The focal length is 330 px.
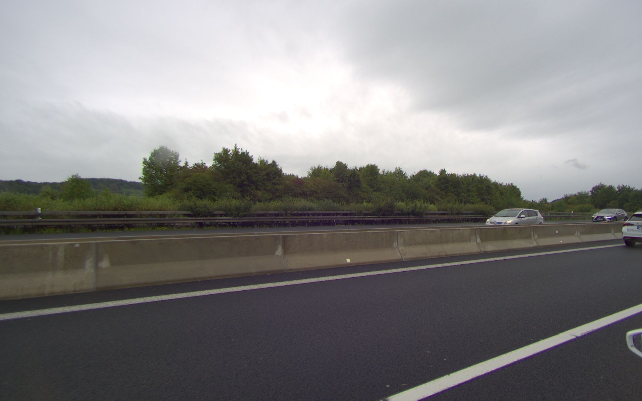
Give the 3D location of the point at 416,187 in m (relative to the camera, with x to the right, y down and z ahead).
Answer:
(19.67, -3.07, 69.86)

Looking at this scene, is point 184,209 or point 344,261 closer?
point 344,261

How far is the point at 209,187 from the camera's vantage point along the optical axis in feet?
150

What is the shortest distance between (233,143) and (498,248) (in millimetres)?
45047

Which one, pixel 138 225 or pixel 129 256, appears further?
pixel 138 225

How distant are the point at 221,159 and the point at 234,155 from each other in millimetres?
2148

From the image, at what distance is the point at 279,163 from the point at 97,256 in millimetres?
48809

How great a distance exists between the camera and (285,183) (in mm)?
52839

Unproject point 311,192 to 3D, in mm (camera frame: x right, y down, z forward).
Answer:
(-1972, -1607, 54641)

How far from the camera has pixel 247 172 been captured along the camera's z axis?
48.2 meters

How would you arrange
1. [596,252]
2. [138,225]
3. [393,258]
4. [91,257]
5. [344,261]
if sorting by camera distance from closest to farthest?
1. [91,257]
2. [344,261]
3. [393,258]
4. [596,252]
5. [138,225]

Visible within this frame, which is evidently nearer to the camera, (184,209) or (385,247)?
(385,247)

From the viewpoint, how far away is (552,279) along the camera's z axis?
265 inches

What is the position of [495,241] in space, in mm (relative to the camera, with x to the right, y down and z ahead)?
(6019, 1313, 11534)

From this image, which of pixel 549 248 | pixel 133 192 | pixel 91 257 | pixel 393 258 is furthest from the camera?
pixel 133 192

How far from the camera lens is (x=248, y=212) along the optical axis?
2293 centimetres

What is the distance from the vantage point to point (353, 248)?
8473 millimetres

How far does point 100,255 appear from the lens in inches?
227

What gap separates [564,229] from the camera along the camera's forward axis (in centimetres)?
1408

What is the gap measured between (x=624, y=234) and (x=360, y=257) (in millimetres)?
11399

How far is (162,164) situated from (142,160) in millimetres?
2778

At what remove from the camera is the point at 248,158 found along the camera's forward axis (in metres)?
49.5

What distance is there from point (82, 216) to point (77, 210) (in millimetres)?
457
